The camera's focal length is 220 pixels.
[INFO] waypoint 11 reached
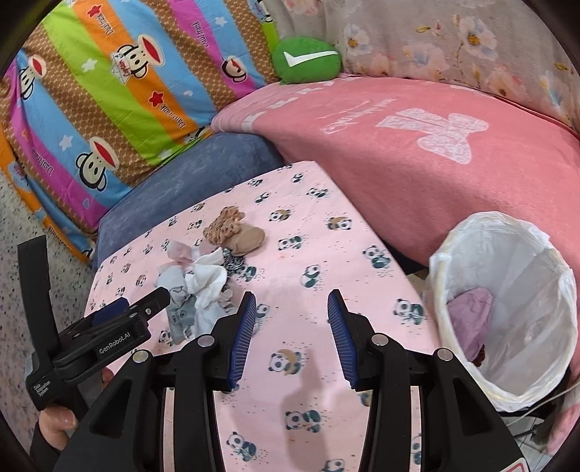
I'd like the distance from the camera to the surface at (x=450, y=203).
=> 289 mm
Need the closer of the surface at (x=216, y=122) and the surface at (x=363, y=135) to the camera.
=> The surface at (x=363, y=135)
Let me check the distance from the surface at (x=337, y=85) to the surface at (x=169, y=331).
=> 960 mm
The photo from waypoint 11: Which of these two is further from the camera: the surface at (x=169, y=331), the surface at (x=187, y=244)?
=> The surface at (x=187, y=244)
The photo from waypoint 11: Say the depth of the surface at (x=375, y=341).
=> 76 mm
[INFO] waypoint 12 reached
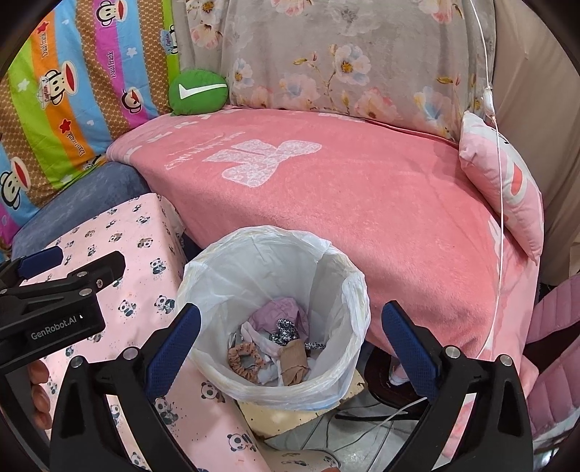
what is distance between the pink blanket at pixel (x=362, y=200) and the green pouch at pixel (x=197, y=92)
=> 1112 mm
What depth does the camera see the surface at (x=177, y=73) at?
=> 877 mm
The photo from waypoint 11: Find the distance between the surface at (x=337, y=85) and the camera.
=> 727 mm
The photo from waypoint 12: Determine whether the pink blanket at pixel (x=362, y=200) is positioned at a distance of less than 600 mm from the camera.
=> Yep
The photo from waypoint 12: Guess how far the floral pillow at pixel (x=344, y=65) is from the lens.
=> 631 mm
